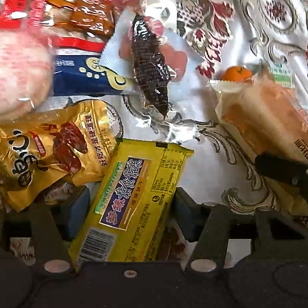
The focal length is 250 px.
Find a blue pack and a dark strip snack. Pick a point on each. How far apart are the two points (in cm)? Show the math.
Blue pack: at (85, 75), depth ≈ 18.6 cm
Dark strip snack: at (149, 65), depth ≈ 19.4 cm
Difference in the image plane ≈ 5.1 cm
Depth difference = 19.4 - 18.6 = 0.8 cm
Straight-line distance = √(difference in the image plane² + depth difference²) = √(5.1² + 0.8²) = 5.2 cm
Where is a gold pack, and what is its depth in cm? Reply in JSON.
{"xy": [41, 158], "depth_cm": 15.5}
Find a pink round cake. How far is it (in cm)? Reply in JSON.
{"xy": [1, 75], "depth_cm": 13.8}
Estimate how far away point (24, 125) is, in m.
0.156
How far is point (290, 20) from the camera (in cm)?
28.6
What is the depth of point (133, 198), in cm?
15.7
